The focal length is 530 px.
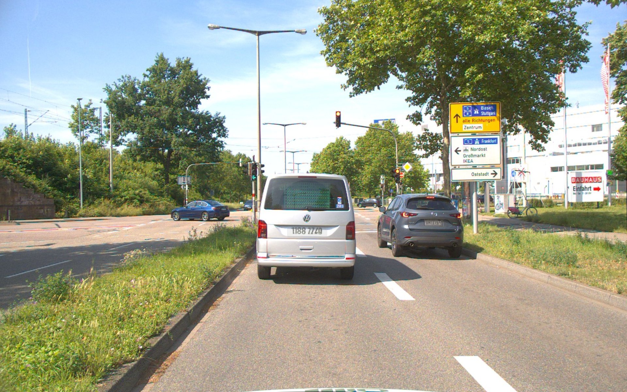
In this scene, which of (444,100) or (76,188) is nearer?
(444,100)

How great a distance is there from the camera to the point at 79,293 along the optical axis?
21.8 ft

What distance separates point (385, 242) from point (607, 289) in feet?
29.0

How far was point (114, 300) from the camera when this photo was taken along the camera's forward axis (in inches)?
223

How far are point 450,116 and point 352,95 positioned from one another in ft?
14.4

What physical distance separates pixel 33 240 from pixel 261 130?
12.1 m

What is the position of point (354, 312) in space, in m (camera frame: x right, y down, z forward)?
(0.48, 1.54, 7.12)

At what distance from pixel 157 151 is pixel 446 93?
2203 inches

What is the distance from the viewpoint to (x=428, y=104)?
25.1 meters

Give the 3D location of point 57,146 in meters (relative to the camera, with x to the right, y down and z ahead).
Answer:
(-28.83, -4.84, 58.17)

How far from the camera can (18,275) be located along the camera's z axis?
38.6 ft

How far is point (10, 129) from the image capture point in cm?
5001

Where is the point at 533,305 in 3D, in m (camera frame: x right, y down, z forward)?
(3.14, 1.56, 7.70)

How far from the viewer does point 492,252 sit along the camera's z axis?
44.9 feet

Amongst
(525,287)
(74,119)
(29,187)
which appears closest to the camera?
(525,287)

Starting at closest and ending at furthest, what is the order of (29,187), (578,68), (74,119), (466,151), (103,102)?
1. (466,151)
2. (578,68)
3. (29,187)
4. (74,119)
5. (103,102)

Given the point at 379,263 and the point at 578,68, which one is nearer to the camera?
the point at 379,263

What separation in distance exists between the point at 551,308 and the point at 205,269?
5245mm

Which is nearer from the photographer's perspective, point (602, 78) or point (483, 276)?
point (483, 276)

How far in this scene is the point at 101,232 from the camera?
2836 centimetres

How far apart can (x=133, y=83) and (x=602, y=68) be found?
58.0 metres

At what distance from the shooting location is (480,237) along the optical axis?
18308 mm

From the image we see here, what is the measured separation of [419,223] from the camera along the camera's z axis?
13.6 meters
